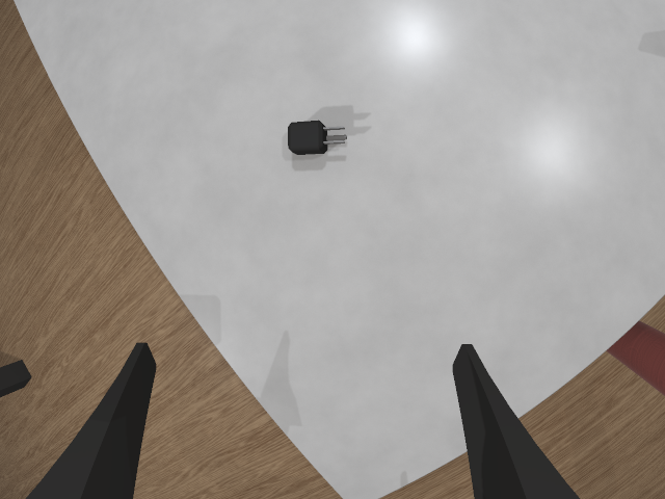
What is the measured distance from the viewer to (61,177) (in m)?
1.536

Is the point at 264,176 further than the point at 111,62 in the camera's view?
No

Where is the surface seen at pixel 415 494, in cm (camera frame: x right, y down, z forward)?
(33.6, 95.1, 132.6)

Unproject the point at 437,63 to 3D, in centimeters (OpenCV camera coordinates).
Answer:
(9.9, -17.0, 33.0)

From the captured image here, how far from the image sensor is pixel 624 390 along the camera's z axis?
1.142 metres

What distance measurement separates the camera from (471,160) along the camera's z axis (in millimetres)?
333

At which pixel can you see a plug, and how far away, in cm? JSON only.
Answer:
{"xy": [312, 137], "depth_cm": 33.1}

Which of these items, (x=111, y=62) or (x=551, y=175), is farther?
(x=111, y=62)

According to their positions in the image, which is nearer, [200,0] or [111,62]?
[200,0]

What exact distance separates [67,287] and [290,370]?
1.700 meters

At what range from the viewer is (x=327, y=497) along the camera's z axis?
1397 millimetres

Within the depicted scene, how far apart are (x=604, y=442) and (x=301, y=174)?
1.581 meters

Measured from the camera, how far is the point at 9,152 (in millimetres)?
1617

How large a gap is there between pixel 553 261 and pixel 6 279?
243.4 centimetres

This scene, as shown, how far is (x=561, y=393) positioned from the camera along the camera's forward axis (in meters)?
1.195

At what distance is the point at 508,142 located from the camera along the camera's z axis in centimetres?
32.4

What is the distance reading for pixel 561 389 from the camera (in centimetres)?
119.5

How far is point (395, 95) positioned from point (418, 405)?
29.2 cm
